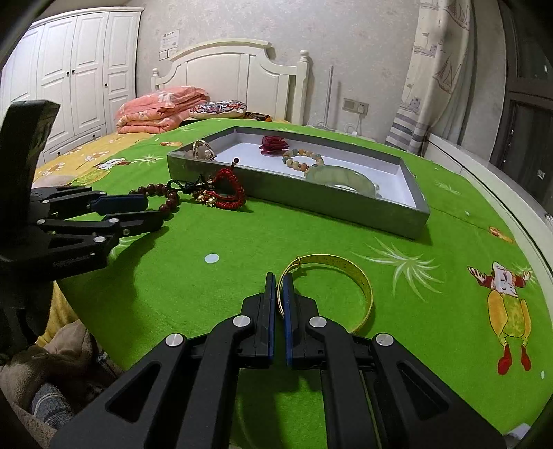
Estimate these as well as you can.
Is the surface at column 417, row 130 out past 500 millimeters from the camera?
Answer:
Yes.
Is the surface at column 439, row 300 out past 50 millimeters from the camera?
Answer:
Yes.
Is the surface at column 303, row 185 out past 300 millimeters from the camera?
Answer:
No.
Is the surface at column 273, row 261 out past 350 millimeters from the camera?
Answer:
No.
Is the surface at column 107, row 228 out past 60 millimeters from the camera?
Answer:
Yes.
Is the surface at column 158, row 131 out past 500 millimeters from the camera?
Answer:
Yes.
